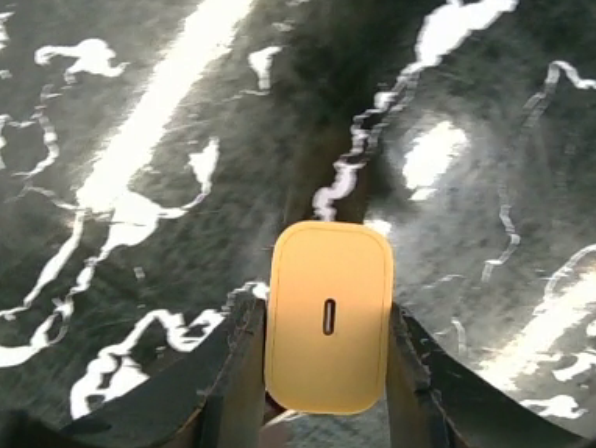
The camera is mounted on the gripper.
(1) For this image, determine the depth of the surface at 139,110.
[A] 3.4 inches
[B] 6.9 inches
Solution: [B]
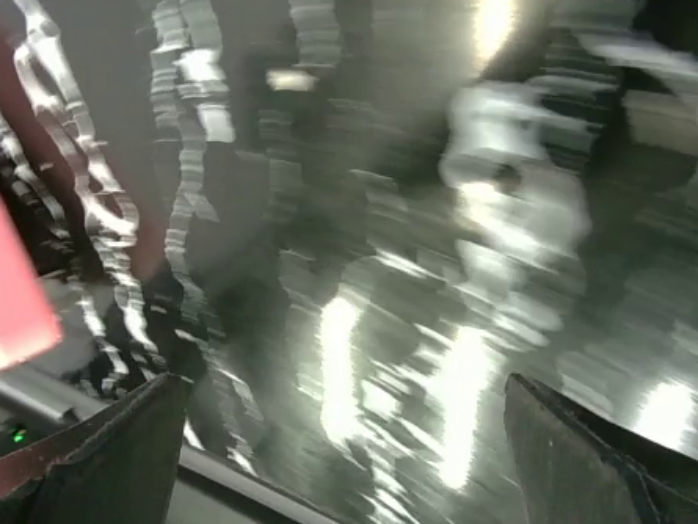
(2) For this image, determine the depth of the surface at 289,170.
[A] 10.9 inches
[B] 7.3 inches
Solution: [B]
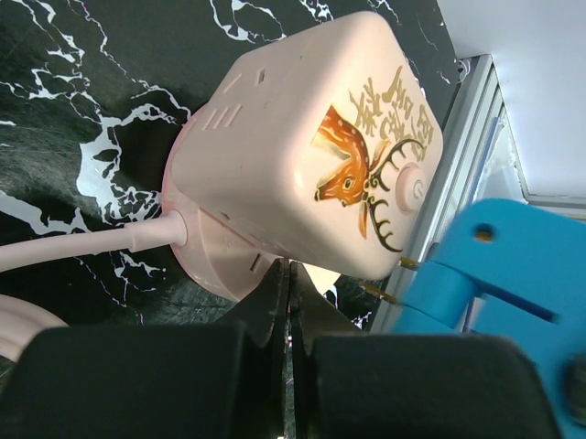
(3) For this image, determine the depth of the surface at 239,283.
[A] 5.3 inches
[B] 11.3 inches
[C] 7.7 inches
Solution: [A]
